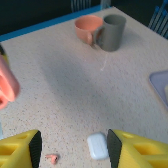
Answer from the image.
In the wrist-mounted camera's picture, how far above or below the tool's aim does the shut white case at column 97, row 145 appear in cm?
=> down 19.7cm
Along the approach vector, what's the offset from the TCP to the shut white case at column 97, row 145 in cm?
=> 15.7cm
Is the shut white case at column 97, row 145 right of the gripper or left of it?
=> right
